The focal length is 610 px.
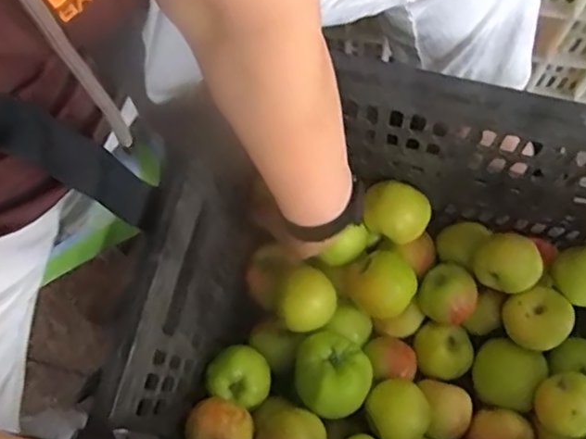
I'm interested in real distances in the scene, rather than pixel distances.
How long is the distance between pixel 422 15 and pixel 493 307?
31.0cm

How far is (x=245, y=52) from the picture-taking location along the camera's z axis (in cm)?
32.1

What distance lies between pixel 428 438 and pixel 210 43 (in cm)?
43.2

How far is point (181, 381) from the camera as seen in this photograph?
0.512 meters

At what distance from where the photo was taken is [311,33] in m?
0.319

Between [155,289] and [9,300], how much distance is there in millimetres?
89

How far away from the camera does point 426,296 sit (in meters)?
0.607

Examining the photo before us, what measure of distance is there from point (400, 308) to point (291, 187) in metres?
0.229

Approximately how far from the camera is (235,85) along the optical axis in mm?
347

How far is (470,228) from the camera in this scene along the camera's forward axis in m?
0.647

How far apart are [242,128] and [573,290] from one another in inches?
14.98

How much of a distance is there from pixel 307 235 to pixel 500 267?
0.216 metres

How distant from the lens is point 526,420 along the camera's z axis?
58.1 cm

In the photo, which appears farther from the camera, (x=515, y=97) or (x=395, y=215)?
(x=395, y=215)

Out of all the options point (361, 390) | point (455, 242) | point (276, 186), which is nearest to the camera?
point (276, 186)

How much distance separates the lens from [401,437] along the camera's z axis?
1.800 ft

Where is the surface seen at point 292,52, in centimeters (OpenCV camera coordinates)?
(0.1, -8.5, 31.9)

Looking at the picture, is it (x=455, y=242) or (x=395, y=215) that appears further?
(x=455, y=242)

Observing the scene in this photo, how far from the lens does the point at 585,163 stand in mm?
491

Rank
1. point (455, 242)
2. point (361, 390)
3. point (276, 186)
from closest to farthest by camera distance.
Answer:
point (276, 186) < point (361, 390) < point (455, 242)

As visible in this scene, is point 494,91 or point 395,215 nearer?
point 494,91

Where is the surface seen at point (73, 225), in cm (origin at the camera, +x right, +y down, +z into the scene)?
(-17.9, 0.7, 51.6)

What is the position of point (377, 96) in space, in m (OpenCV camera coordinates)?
(0.067, -0.094, 0.474)
